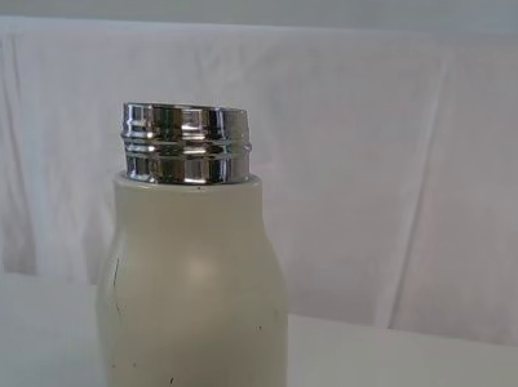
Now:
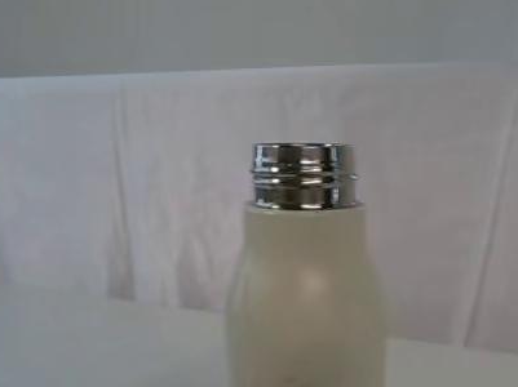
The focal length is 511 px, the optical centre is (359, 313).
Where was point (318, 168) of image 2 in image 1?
[202, 135]
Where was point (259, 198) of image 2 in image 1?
[131, 168]
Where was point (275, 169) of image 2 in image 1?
[150, 135]
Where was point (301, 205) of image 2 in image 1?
[183, 179]
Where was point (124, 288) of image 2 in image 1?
[23, 262]
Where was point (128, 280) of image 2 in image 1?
[27, 253]
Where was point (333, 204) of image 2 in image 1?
[222, 179]
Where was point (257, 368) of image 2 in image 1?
[134, 367]
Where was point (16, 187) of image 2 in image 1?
out of view
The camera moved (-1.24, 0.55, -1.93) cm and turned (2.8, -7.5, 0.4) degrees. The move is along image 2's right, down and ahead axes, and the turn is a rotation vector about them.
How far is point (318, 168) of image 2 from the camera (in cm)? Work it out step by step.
In image 1: (202, 135)
Lens distortion: small
Corrected for the turn = (202, 135) rotated by (-2.8, 7.5, -0.4) degrees = (273, 168)
Parallax in x = 273 − 318 = -45 px
Pixels from centre = 273 − 359 = -86 px
Depth = (focal length × move right − pixels from centre × move ahead) / parallax = (511 × (-1.24) − (-86) × (-1.93)) / (-45) = (-633.64 − 165.98) / (-45) = -799.62 / (-45) = 17.8 cm
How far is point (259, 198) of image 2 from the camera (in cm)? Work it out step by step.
In image 1: (131, 168)
Lens distortion: small
Corrected for the turn = (131, 168) rotated by (-2.8, 7.5, -0.4) degrees = (209, 202)
Parallax in x = 209 − 259 = -50 px
Pixels from centre = 209 − 359 = -150 px
Depth = (focal length × move right − pixels from centre × move ahead) / parallax = (511 × (-1.24) − (-150) × (-1.93)) / (-50) = (-633.64 − 289.5) / (-50) = -923.14 / (-50) = 18.5 cm
